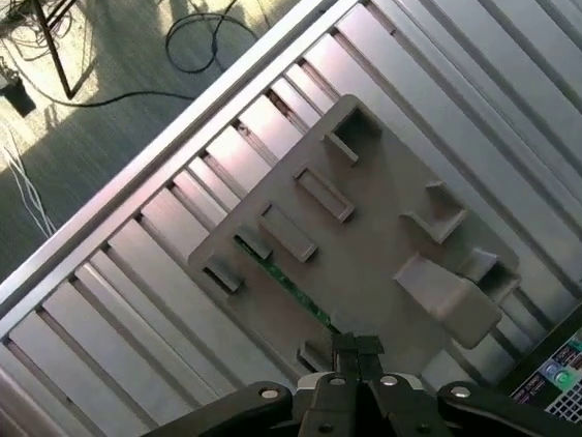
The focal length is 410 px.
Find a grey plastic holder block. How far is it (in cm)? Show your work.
Pixel: (364, 208)
Edges: (266, 176), (444, 347)
Apparent size = sqrt((444 - 266)^2 + (347 - 176)^2) = 247 px
Actual size: about 21.8 cm
Depth = focal length * actual size / apparent size = 410 * 21.8 / 247 = 36.2 cm
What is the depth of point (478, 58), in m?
0.368
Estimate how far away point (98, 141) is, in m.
1.175
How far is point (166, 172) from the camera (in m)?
0.360
